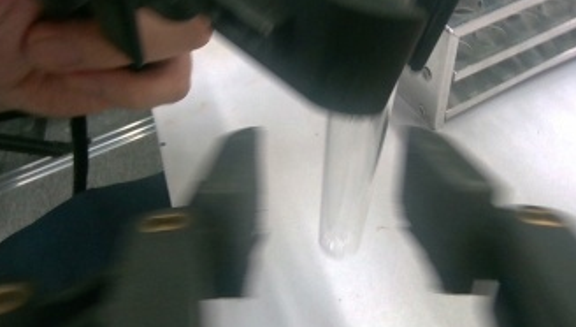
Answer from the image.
Pixel column 44, row 72 is at a depth of 6 in.
Pixel column 446, row 159 is at a depth of 3 in.
Pixel column 267, row 185 is at a depth of 9 in.
